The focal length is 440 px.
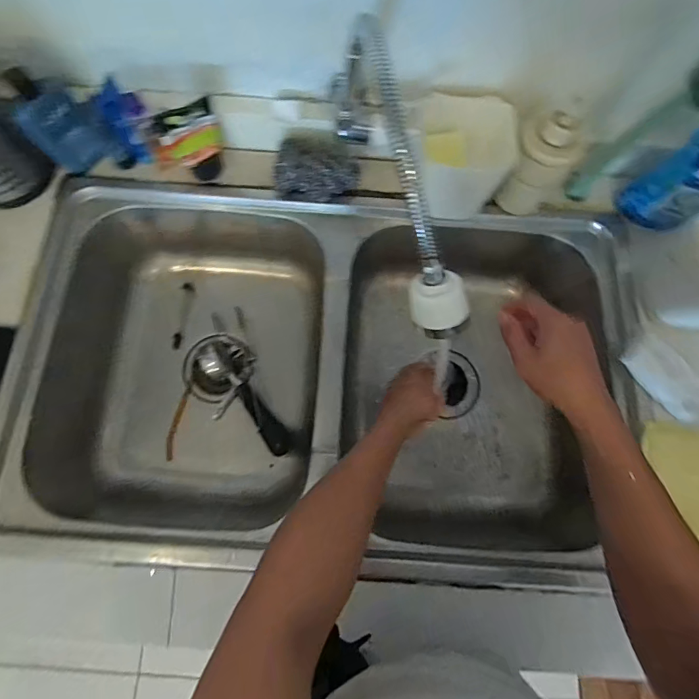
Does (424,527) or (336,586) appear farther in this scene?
(424,527)

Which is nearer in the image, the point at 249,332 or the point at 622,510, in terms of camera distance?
the point at 622,510

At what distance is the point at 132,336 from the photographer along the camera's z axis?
2.298ft

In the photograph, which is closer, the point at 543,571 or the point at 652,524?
the point at 652,524

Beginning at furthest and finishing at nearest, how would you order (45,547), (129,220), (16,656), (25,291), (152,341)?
(16,656) > (152,341) > (129,220) > (25,291) > (45,547)

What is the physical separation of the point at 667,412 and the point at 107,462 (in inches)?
29.91

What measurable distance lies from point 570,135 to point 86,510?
2.578 feet

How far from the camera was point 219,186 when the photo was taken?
604 millimetres

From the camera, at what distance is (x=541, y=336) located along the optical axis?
42.1 cm

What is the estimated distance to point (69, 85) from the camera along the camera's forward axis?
491 millimetres

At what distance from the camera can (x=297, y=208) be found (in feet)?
1.961

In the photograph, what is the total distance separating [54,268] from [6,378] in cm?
15.0

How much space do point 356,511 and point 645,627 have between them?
250 mm

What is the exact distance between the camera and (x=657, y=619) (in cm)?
39.4

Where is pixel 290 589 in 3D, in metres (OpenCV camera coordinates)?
(-0.045, 0.174, 0.355)

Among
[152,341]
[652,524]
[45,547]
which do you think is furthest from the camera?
[152,341]

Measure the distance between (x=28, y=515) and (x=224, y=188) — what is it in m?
0.464

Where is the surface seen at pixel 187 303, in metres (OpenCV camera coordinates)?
(-0.278, -0.085, 0.736)

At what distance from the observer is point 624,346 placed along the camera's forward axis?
566mm

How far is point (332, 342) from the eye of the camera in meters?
0.585

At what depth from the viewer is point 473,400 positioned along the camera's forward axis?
744 mm

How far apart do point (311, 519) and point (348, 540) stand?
0.041m

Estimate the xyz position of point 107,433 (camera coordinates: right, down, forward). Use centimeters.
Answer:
(-36.5, 11.9, 67.3)
